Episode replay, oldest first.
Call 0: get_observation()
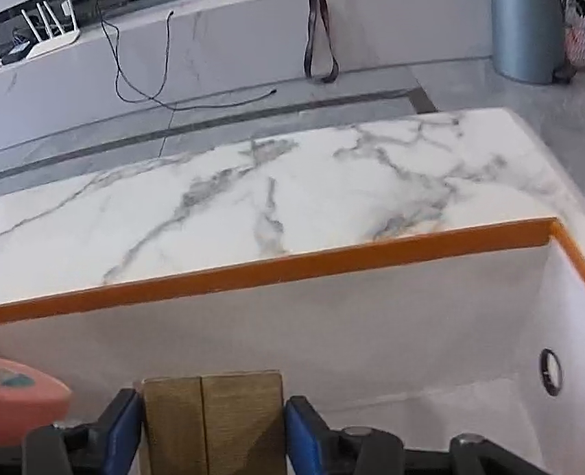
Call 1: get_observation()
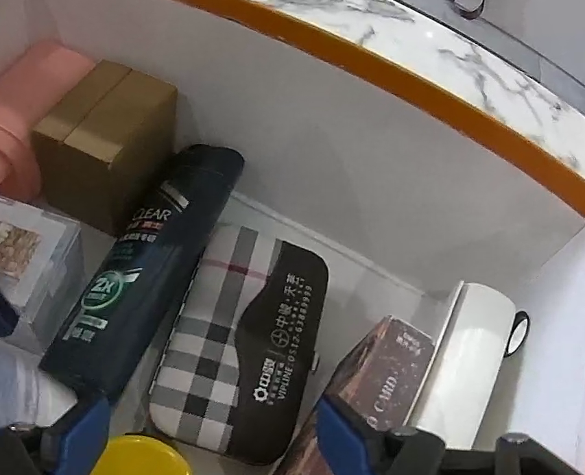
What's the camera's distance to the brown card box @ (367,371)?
Approximately 18.7 cm.
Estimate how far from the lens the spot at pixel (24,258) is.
Approximately 18.7 cm.
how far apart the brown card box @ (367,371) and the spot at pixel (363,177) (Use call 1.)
Approximately 9.1 cm.
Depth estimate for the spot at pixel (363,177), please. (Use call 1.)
Approximately 23.6 cm.
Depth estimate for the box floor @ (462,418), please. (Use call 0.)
Approximately 26.5 cm.
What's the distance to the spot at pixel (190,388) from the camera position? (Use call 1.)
Approximately 20.4 cm.
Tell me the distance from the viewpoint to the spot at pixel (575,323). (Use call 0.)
Approximately 19.6 cm.
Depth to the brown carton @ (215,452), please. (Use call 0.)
Approximately 13.2 cm.
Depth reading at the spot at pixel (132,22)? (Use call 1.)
Approximately 21.7 cm.
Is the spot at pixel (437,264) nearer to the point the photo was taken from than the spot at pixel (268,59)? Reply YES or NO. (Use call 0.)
YES.
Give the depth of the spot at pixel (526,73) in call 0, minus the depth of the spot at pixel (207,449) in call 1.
126.9 cm.
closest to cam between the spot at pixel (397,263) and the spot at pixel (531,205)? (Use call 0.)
The spot at pixel (397,263).
